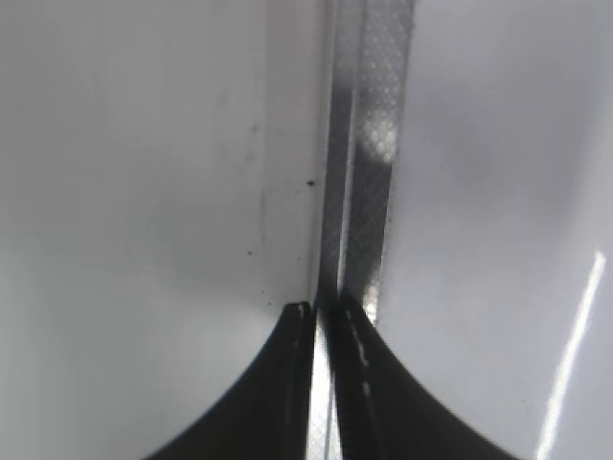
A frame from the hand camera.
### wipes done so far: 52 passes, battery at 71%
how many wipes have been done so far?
52 passes

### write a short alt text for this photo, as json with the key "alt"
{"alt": "blurry close-up of dark gripper fingertips against a pale surface with a long grey strip"}

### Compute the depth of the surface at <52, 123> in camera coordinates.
10.2 cm.

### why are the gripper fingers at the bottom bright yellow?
they're not yellow, they're black or very dark.

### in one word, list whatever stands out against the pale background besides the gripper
strip

